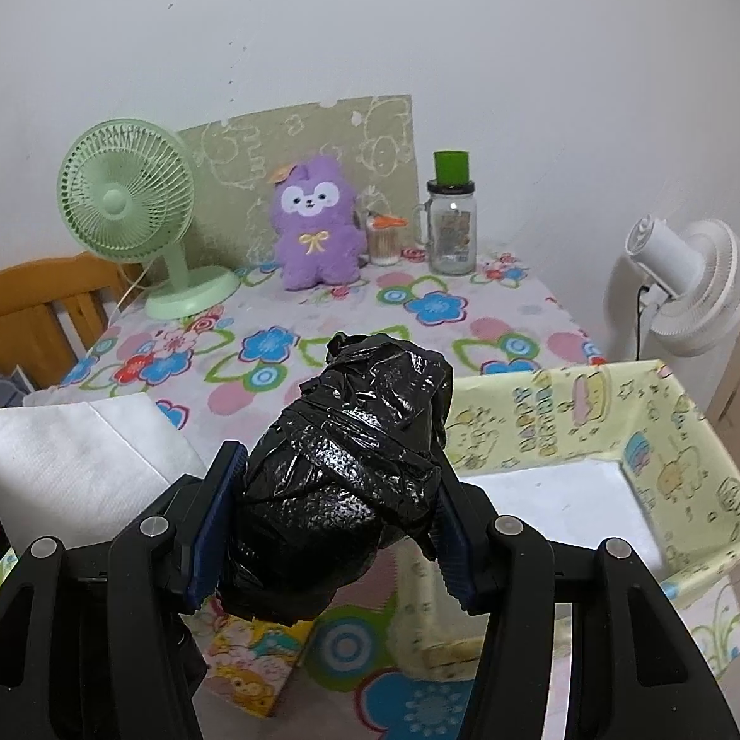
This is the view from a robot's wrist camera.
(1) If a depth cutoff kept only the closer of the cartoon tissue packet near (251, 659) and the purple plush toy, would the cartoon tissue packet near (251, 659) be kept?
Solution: yes
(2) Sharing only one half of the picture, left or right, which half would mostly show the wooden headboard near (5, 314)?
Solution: left
